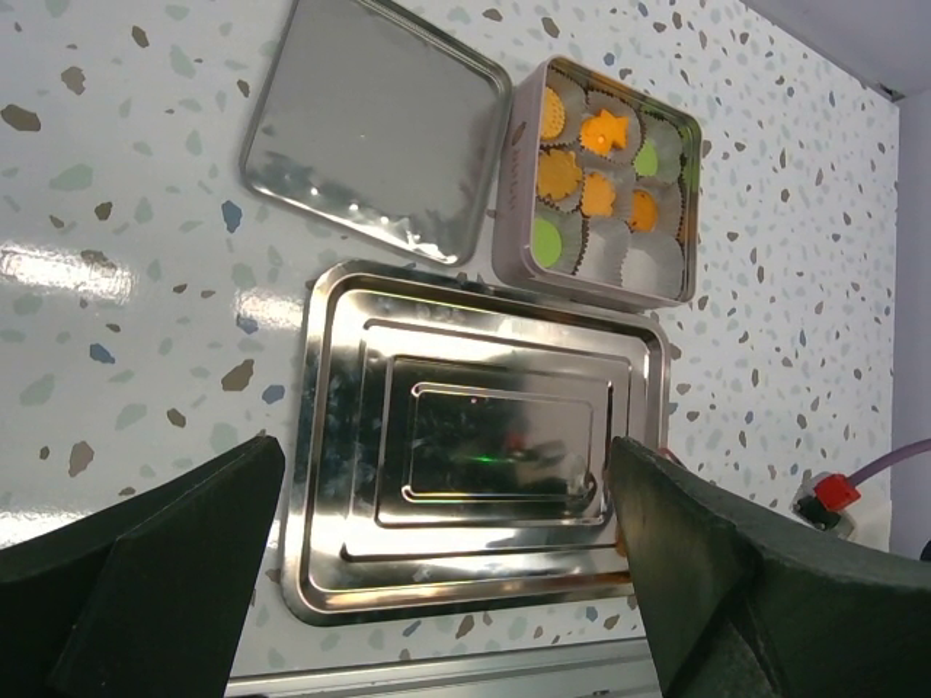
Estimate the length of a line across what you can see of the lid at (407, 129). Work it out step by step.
Physical span ≈ 18.5 cm
Opposite edges: (271, 80), (496, 162)
Span in the image = √((496 − 271)² + (162 − 80)²) = 239 px
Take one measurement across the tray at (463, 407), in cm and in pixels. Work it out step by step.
Physical span ≈ 25.1 cm
Opposite edges: (462, 607), (495, 290)
Span in the image = √((495 − 462)² + (607 − 290)²) = 319 px
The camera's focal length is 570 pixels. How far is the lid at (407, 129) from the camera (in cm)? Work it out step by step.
Depth = focal length × physical span ÷ span in the image = 570 × 18.5 ÷ 239 = 44.1 cm
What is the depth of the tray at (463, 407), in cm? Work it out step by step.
Depth = focal length × physical span ÷ span in the image = 570 × 25.1 ÷ 319 = 44.8 cm
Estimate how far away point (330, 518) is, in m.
0.400
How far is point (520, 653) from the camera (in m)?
0.468
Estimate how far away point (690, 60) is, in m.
0.608
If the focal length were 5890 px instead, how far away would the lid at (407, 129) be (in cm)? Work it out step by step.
Depth = focal length × physical span ÷ span in the image = 5890 × 18.5 ÷ 239 = 455.9 cm
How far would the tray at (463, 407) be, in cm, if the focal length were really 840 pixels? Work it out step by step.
Depth = focal length × physical span ÷ span in the image = 840 × 25.1 ÷ 319 = 66.1 cm
